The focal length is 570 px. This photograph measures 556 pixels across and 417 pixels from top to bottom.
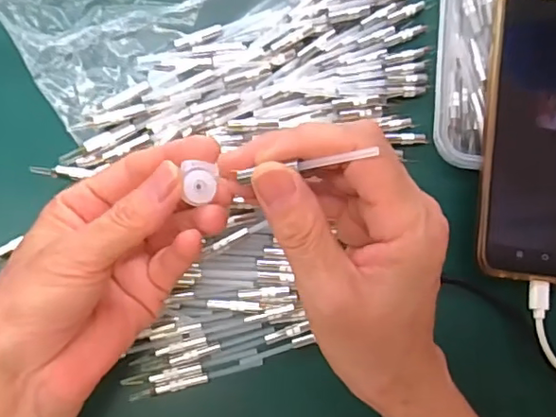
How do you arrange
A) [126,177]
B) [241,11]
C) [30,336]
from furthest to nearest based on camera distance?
[241,11]
[126,177]
[30,336]

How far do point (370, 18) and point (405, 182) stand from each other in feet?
0.603

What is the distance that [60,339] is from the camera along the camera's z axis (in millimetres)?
244

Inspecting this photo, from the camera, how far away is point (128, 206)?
0.247 meters

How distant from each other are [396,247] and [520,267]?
5.12 inches

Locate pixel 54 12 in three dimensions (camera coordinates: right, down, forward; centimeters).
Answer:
(-12.6, -11.0, 35.1)

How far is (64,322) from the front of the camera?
0.243m

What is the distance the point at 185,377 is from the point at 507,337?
0.194 metres

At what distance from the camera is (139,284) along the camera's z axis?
277 mm

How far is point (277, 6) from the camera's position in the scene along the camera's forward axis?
1.177 feet

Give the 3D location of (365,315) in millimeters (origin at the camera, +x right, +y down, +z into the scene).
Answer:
(34, 41, 215)

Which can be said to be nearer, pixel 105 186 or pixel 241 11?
pixel 105 186

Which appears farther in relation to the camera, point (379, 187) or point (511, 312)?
point (511, 312)

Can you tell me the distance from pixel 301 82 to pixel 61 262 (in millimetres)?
175

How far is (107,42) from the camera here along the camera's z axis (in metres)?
0.348

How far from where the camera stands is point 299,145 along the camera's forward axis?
216 mm

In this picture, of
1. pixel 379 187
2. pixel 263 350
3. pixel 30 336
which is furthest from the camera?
pixel 263 350

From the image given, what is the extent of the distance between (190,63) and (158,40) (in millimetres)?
28

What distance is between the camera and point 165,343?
31.9 centimetres

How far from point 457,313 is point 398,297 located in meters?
0.147

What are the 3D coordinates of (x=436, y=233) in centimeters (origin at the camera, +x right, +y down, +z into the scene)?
(6.0, 1.0, 21.0)

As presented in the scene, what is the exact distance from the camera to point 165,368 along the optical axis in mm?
317

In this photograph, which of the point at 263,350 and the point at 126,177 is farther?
the point at 263,350
